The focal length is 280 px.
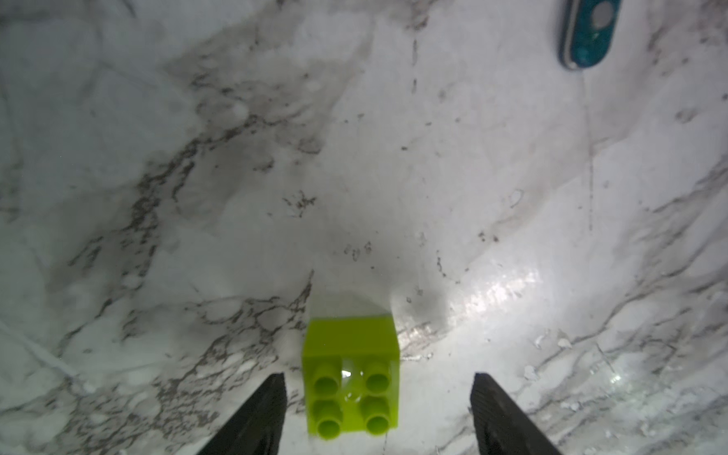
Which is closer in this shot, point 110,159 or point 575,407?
point 110,159

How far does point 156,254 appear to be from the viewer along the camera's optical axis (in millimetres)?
89

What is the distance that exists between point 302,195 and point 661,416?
19.2 cm

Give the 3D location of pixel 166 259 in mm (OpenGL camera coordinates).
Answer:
(-62, -10, -89)

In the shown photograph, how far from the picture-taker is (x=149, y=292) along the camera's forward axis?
0.302ft

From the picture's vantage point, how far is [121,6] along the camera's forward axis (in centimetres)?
7.0

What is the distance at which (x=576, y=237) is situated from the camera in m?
0.10

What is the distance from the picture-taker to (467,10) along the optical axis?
7.5 cm

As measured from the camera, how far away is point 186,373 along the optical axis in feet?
0.33

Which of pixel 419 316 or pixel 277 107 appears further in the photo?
pixel 419 316

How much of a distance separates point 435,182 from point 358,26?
0.05 m

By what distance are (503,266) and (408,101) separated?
0.06 m

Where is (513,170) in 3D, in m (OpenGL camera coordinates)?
(0.049, 0.017, -0.088)

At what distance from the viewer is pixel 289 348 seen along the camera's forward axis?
0.10 m

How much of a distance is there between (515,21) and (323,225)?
3.07 inches

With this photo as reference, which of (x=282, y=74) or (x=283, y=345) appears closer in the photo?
(x=282, y=74)

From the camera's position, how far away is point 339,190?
87 mm

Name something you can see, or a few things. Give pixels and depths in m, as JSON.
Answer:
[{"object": "lime brick", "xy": [351, 389], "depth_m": 0.084}]
